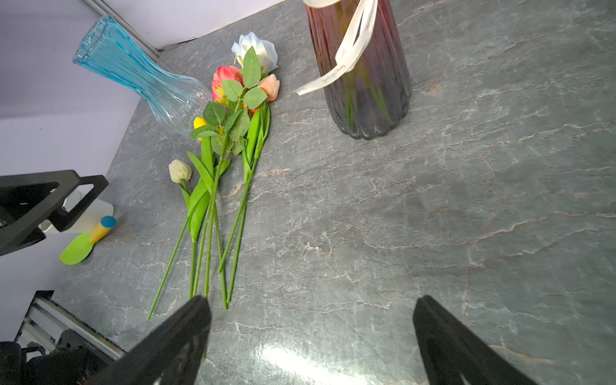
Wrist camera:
lens-to-spot at x=505, y=16 distance (m) = 0.27
the spot at x=284, y=95 depth estimate (m) = 0.40
farther from camera (the spot at x=203, y=310 vs the spot at x=372, y=97) = spot at x=372, y=97
the spot at x=195, y=89 depth (m) = 0.42
distance the spot at x=318, y=236 to the spot at x=284, y=95 (m) = 0.25
